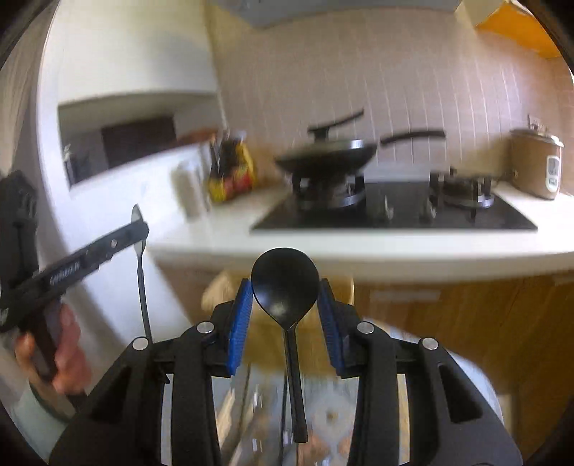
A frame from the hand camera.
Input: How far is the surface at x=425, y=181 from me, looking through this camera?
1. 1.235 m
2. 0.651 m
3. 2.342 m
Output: 2
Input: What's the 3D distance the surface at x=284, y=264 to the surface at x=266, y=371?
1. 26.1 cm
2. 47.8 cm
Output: 1
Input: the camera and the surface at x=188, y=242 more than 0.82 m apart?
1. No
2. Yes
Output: 1
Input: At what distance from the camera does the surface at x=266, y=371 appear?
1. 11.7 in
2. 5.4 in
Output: 1
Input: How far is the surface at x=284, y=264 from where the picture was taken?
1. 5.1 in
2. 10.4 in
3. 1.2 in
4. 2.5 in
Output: 1
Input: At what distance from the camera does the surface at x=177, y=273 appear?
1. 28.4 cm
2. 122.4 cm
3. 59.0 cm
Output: 3
